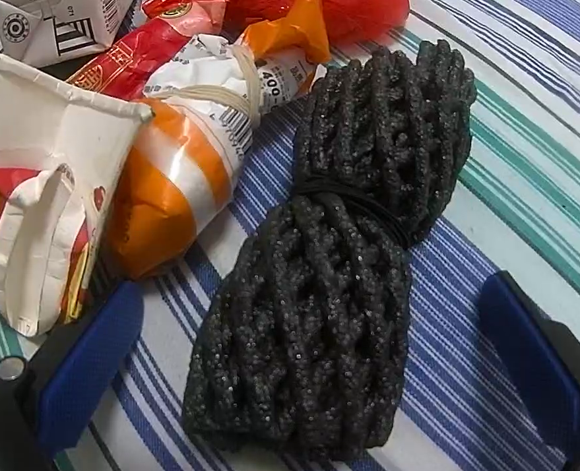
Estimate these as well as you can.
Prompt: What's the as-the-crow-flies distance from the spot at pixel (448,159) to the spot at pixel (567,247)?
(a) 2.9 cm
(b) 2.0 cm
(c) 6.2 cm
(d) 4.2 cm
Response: c

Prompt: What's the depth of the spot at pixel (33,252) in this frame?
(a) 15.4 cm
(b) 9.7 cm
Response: b

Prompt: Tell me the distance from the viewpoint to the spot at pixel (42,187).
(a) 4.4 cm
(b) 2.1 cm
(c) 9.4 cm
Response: c

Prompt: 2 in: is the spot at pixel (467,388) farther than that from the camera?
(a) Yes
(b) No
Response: a

